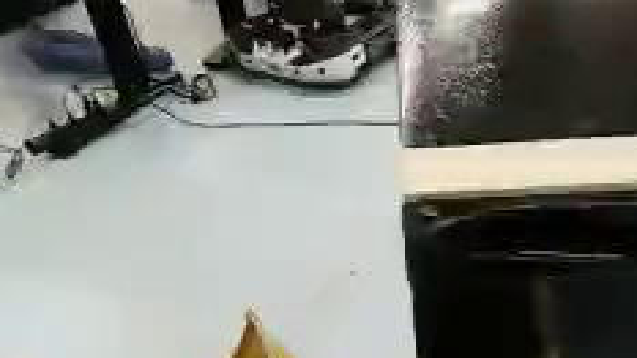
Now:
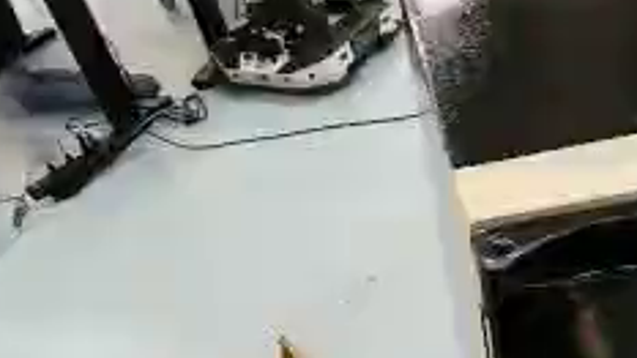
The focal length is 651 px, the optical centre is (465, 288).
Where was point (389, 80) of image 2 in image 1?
[395, 85]
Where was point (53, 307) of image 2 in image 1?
[33, 259]
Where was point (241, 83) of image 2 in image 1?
[252, 69]
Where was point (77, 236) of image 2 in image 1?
[68, 194]
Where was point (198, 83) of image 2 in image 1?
[209, 64]
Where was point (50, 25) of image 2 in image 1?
out of view
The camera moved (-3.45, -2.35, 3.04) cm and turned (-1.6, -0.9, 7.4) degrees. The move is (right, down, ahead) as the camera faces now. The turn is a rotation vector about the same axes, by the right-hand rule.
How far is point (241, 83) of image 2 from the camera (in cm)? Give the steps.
Match in image 1: (252, 69)
Lens distortion: small
Corrected for the turn = (252, 69) rotated by (1.6, 0.9, -7.4) degrees = (234, 79)
Parallax in x = 234 - 241 = -7 px, too small to triangulate
Estimated depth ≈ 219.2 cm
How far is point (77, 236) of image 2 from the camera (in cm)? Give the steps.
Match in image 1: (68, 194)
Lens distortion: small
Corrected for the turn = (68, 194) rotated by (1.6, 0.9, -7.4) degrees = (71, 227)
Parallax in y = 227 - 236 = -9 px, too small to triangulate
Estimated depth ≈ 170.6 cm
